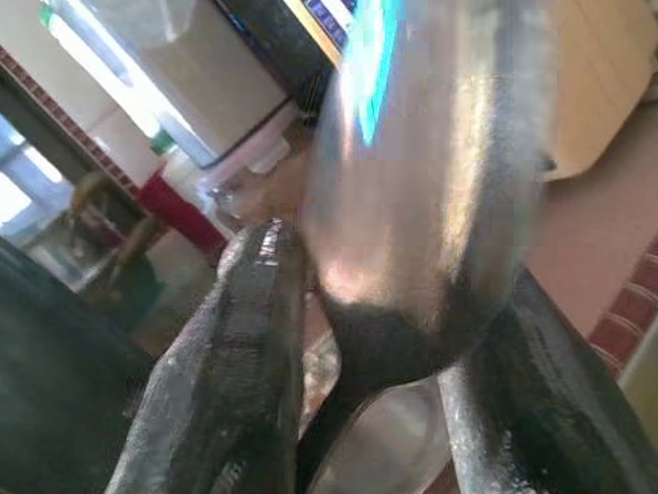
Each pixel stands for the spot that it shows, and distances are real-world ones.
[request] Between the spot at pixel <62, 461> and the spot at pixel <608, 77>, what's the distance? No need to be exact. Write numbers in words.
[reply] forty-six centimetres
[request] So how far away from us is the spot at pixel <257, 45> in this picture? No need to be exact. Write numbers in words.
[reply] forty-nine centimetres
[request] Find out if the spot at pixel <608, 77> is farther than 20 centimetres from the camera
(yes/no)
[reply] yes
